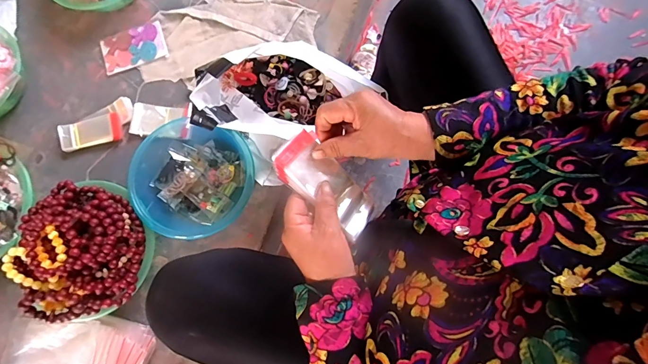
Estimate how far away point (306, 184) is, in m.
0.39
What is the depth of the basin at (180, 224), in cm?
68.8
